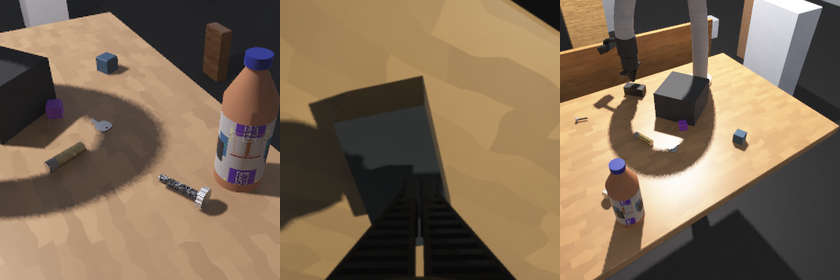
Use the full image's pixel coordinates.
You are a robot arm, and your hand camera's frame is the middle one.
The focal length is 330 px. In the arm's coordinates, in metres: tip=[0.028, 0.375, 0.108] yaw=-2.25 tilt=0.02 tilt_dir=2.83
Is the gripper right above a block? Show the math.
Block: pixel (389, 142)
Where the gripper would land: (418, 169)
Offset right in the picture ≈ -0.011 m
Offset up in the picture ≈ 0.013 m
Picture right, in the arm's axes = (cos(yaw), sin(yaw)) = (cos(-2.25), sin(-2.25)) = (-0.628, -0.778)
Picture up, in the arm's axes = (-sin(yaw), cos(yaw)) = (0.778, -0.628)
Move = offset right × picture right + offset up × picture up = -0.011 × (-0.628, -0.778) + 0.013 × (0.778, -0.628) = (0.017, 0.000) m
Goal = tip + move = (0.028, 0.375) + (0.017, 0.000) = (0.045, 0.375) m
Distance to move = √(0.017² + 0.000²) = 0.017 m
Lined up (within 0.02 m)? 0.017 < 0.02, so yes
